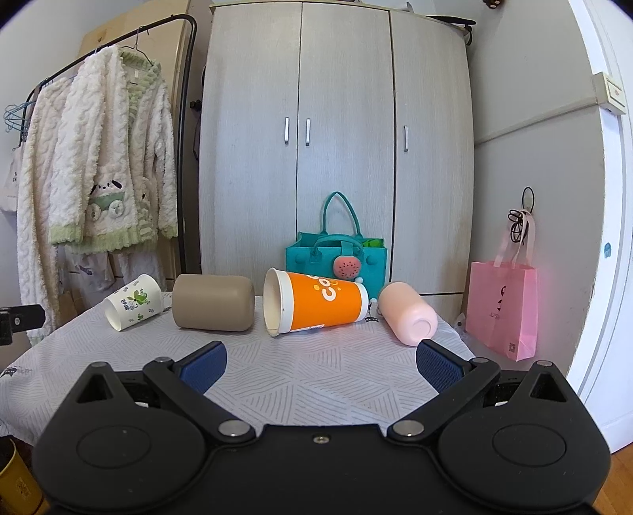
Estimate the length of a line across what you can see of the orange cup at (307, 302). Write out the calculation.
True span: about 15.0 cm
Endpoints: (263, 302), (368, 302)
Apparent span = 368 - 263 = 105 px
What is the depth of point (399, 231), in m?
1.039
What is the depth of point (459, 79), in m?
0.897
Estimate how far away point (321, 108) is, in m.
0.903
